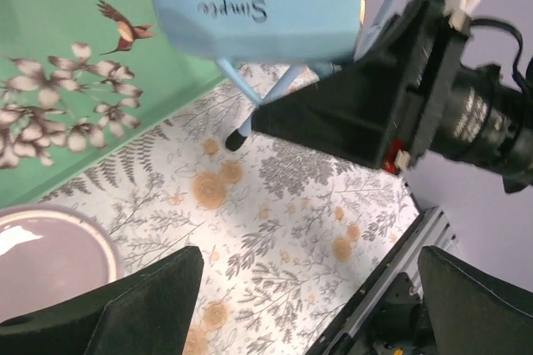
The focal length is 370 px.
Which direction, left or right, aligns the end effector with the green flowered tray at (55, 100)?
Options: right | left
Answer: left
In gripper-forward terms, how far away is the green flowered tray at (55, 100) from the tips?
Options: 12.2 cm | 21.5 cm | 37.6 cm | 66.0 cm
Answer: 21.5 cm
